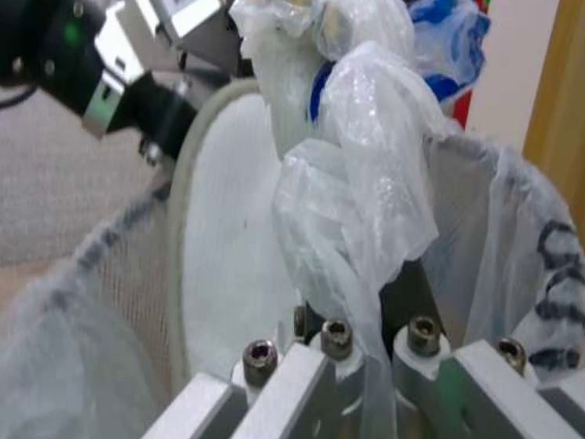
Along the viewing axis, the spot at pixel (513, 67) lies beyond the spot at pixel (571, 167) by 25.4 in.
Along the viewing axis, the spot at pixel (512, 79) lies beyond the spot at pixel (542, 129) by 26.3 in.
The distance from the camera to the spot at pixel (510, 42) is 41.6 in.
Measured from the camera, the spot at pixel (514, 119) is 41.7 in away.
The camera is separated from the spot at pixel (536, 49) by 38.7 in.
